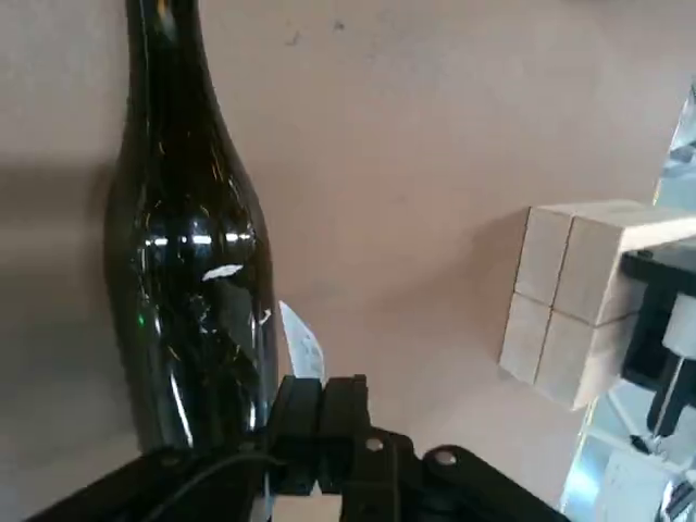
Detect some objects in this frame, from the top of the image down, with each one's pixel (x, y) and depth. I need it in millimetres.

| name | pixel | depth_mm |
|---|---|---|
| wooden block | [548, 227] | 436 |
| dark glass bottle | [188, 266] | 194 |
| wooden block | [592, 289] | 403 |
| wooden block | [527, 321] | 469 |
| wooden block | [580, 361] | 422 |

